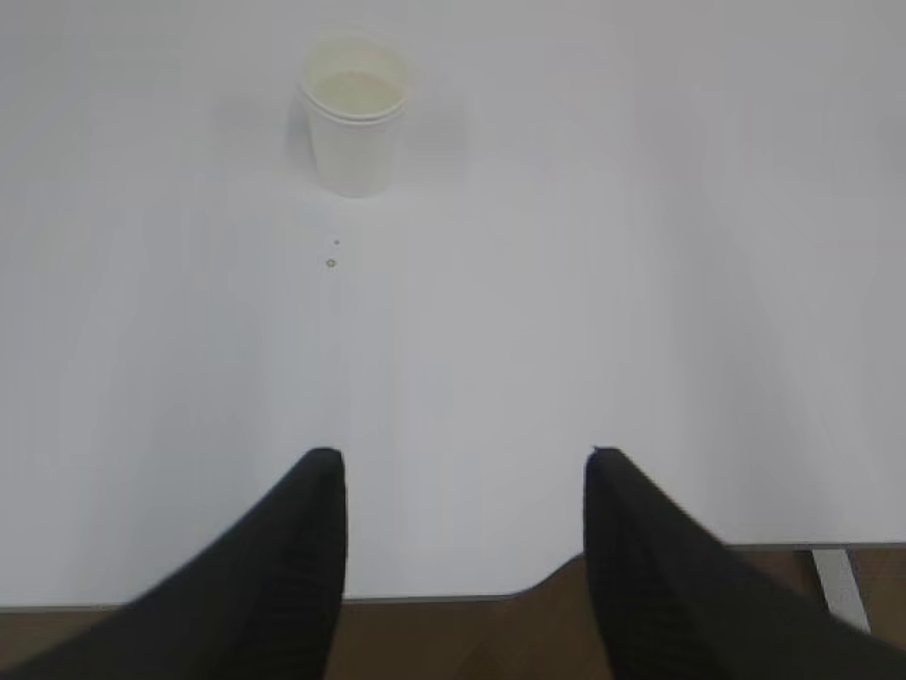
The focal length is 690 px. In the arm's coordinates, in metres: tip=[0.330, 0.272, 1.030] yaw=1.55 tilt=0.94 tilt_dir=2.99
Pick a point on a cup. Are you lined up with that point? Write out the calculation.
Cup: pixel (354, 115)
Going straight down, the gripper lands at: (359, 670)
Offset right in the picture ~ -0.034 m
Offset up in the picture ~ 0.293 m
Picture right, in the arm's axes = (cos(yaw), sin(yaw)) = (cos(1.55), sin(1.55)) = (0.021, 1.000)
Picture up, in the arm's axes = (-sin(yaw), cos(yaw)) = (-1.000, 0.021)
Move = offset right * picture right + offset up * picture up = -0.034 * (0.021, 1.000) + 0.293 * (-1.000, 0.021) = (-0.294, -0.028) m
New position = tip + move = (0.330, 0.272) + (-0.294, -0.028) = (0.036, 0.244) m
Length of the move = sqrt((-0.294)**2 + (-0.028)**2) = 0.295 m
Lined up (within 0.02 m)? 0.295 >= 0.02, so no
